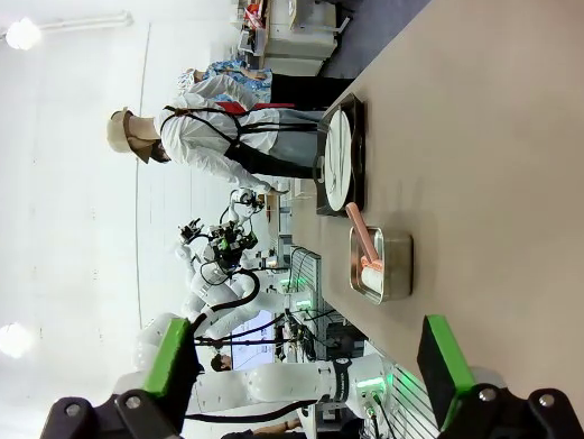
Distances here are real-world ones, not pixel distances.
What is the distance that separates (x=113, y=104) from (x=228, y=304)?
4136mm

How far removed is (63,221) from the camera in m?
4.374

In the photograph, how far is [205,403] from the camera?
1.042 m

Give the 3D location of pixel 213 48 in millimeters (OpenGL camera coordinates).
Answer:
(-1023, 2165, -4813)

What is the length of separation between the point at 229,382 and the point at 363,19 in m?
3.459

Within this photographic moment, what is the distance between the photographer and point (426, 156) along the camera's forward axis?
1.938 feet

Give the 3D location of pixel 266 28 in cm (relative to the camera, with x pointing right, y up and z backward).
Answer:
(-29.7, 203.6, -401.8)

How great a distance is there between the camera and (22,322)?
4.214 m

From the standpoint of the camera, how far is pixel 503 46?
38.7 centimetres

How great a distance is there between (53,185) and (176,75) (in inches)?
80.27

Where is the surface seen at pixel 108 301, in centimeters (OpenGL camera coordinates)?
(-220.3, -97.1, -445.2)

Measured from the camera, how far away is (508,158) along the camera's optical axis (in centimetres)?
39.6

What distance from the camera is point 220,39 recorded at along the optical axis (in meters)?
4.836

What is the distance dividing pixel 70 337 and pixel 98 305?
1.890ft

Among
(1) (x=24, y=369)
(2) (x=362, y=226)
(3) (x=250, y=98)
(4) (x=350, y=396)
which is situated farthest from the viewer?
(1) (x=24, y=369)

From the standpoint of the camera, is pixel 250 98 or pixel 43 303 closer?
pixel 250 98

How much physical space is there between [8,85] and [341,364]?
5467 millimetres

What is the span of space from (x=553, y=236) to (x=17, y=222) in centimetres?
537.7

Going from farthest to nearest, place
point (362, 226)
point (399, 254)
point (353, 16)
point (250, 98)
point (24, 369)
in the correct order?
point (24, 369)
point (353, 16)
point (250, 98)
point (362, 226)
point (399, 254)

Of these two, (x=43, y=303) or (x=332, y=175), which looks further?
(x=43, y=303)

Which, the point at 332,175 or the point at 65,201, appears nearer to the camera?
the point at 332,175

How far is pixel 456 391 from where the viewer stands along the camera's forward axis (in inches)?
3.70

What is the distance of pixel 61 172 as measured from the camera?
4.383 m
